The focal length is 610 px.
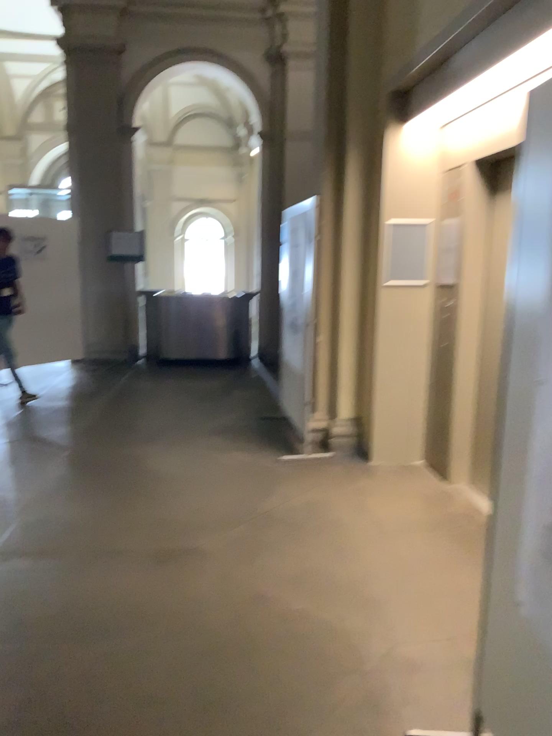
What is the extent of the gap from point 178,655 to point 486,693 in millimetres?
1115

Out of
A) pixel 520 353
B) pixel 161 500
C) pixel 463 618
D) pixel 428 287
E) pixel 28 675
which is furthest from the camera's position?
pixel 428 287

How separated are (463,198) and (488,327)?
2.80 feet

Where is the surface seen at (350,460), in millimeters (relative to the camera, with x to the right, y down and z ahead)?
(559, 715, 4652)

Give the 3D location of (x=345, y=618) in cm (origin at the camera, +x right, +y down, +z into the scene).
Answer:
(28, 106, 257)

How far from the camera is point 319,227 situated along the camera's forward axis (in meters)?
4.86

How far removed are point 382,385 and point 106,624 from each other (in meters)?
2.64

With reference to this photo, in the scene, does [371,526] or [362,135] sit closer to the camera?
[371,526]

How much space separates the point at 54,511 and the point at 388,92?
11.5 feet

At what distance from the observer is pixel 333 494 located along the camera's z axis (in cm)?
394

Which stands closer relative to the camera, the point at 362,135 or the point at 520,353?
the point at 520,353

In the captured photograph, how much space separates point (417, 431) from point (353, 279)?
1.29 meters

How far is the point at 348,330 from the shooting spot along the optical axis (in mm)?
4914

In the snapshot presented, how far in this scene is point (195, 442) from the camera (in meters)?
4.95

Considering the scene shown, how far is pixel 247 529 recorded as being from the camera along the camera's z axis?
11.2 feet

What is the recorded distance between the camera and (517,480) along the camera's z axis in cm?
161

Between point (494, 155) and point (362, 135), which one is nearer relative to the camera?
point (494, 155)

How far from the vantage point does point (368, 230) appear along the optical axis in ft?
15.3

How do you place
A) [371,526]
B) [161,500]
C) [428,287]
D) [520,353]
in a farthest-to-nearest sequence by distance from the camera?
[428,287], [161,500], [371,526], [520,353]

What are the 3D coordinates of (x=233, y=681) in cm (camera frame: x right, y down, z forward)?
(-16, 113, 218)

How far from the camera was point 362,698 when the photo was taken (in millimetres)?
2109

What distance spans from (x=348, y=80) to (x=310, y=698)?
13.7 ft

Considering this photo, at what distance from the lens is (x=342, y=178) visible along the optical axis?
185 inches
